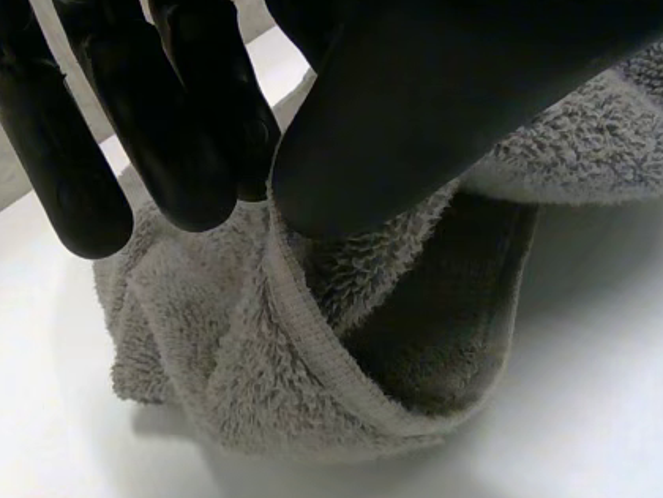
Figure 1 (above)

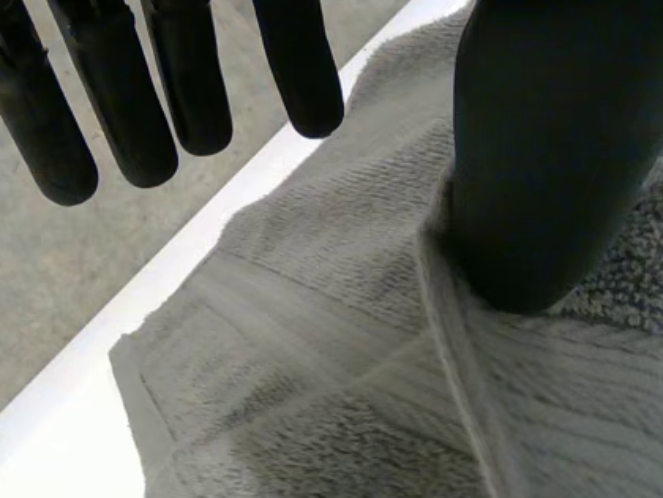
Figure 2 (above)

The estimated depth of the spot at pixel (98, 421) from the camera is 382 millimetres.
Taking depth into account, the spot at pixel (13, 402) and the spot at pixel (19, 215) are 178 millimetres apart.
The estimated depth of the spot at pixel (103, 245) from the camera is 585 millimetres.
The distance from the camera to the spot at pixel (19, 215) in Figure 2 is 551 millimetres.
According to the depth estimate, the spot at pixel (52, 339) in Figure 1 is 372 millimetres from the camera.
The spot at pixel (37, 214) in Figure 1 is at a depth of 566 millimetres.
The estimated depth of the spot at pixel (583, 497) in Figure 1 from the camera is 206 millimetres.
